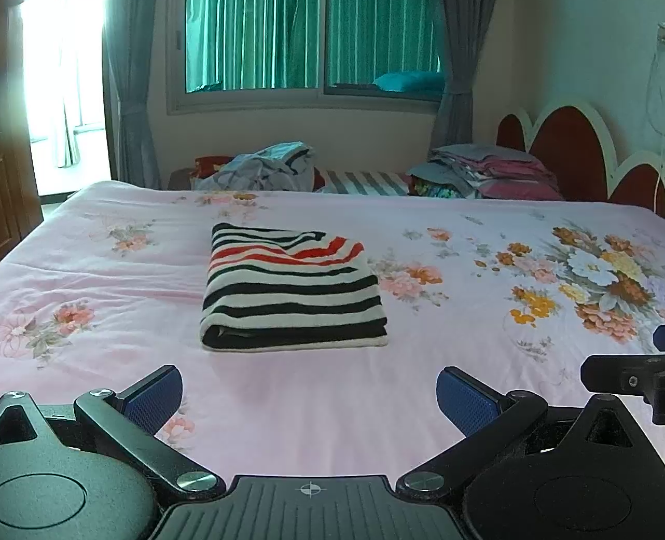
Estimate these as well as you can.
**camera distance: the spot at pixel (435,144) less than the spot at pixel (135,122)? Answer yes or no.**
no

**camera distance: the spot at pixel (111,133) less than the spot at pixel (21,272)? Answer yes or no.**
no

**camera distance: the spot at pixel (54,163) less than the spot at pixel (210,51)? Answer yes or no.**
no

